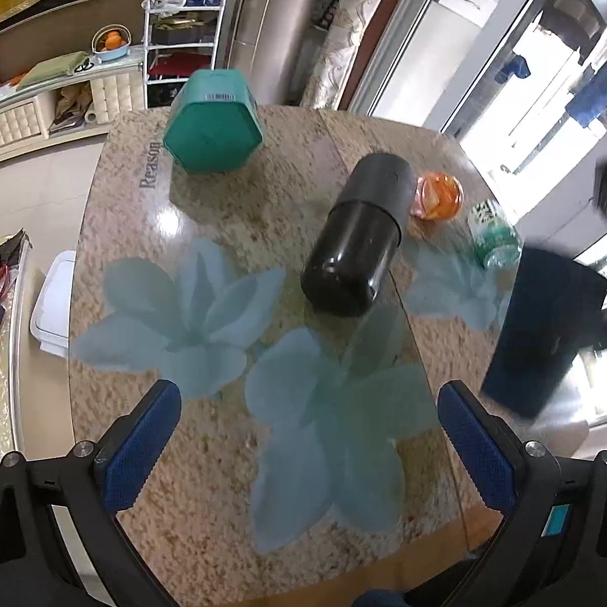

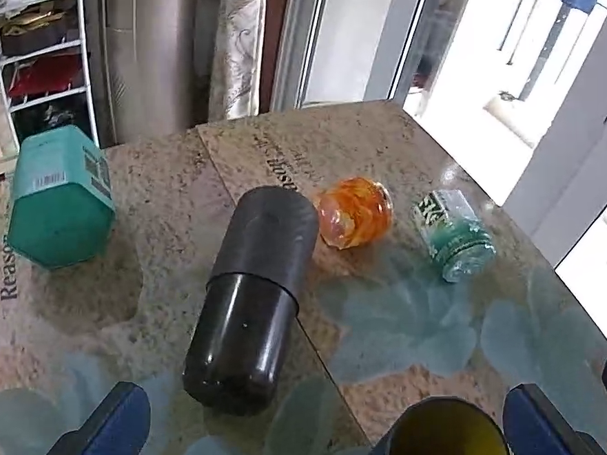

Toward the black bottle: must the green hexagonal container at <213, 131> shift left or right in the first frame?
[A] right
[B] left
A
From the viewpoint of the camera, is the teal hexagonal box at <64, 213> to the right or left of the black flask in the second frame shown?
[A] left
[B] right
A
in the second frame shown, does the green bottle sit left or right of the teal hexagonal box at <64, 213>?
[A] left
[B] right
B
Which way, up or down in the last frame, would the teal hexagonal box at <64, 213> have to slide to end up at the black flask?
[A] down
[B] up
A
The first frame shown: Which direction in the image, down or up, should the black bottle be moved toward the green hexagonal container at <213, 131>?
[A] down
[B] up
B
